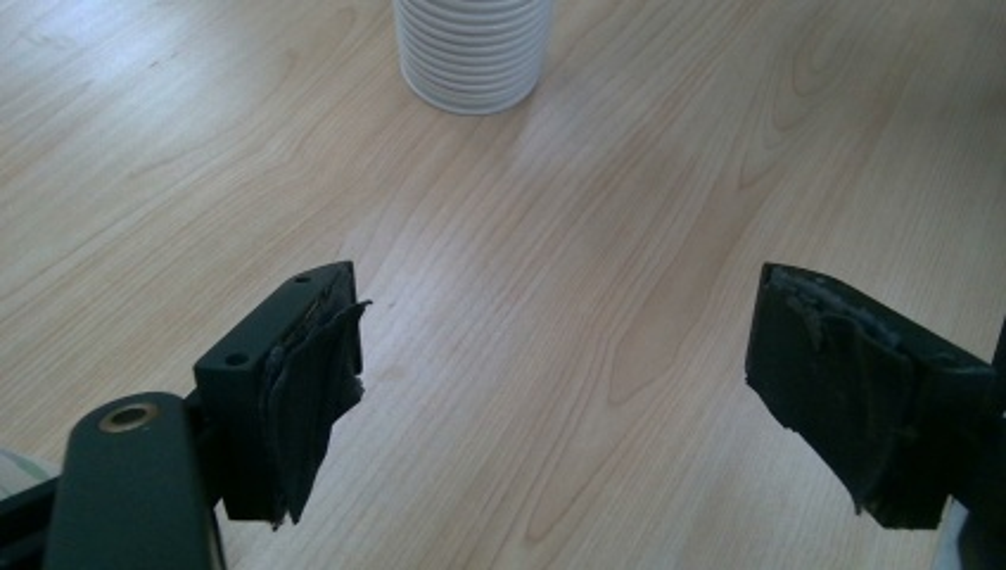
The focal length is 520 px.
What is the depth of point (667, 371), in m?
0.208
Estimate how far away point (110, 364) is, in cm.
19.2
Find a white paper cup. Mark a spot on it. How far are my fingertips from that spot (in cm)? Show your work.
Where the fingertips would meet: at (546, 319), depth ~ 11.4 cm
White paper cup: at (473, 41), depth ~ 21.4 cm
Forward = object depth - fingertip depth = 21.4 - 11.4 = 10.0 cm
Right of the fingertips ~ -2.2 cm
Down from the fingertips ~ -10.9 cm
Total distance = sqrt(forward**2 + right**2 + down**2) = sqrt(10.0**2 + (-2.2)**2 + (-10.9)**2) = 15.0 cm
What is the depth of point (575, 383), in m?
0.203
